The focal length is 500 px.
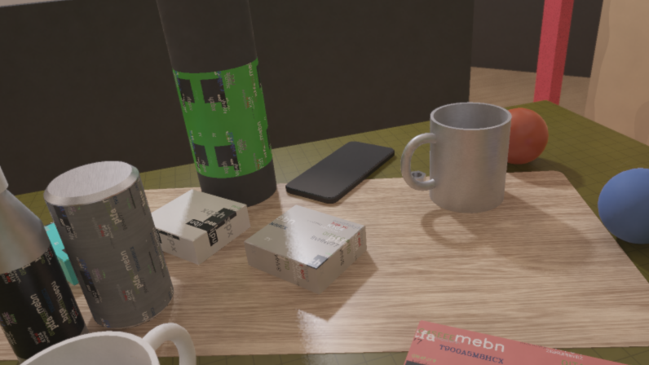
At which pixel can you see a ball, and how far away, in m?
(642,206), 0.403 m

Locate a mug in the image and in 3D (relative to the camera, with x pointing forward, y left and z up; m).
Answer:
[464,156], at (0.482, -0.137, 0.025)

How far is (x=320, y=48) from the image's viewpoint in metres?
0.93

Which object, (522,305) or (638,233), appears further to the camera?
(638,233)

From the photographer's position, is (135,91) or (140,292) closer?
(140,292)

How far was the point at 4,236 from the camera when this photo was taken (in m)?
0.32

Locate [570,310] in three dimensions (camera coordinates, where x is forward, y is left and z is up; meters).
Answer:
(0.374, -0.189, -0.098)

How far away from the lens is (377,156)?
63.4 cm

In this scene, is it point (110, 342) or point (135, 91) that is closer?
point (110, 342)

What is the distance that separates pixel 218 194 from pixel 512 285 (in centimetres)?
31.9

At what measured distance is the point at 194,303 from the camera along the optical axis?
423 millimetres

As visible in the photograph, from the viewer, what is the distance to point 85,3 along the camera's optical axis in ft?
2.63

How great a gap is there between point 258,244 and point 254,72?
186 mm

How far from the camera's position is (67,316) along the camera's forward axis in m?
0.37

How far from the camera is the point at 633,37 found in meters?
0.71

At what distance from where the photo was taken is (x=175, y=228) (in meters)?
0.48

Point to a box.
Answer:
(306, 248)

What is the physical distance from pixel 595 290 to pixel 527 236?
3.35 inches

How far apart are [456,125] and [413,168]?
89 millimetres

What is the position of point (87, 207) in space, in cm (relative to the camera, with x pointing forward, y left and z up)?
(34.8, 16.3, -1.7)
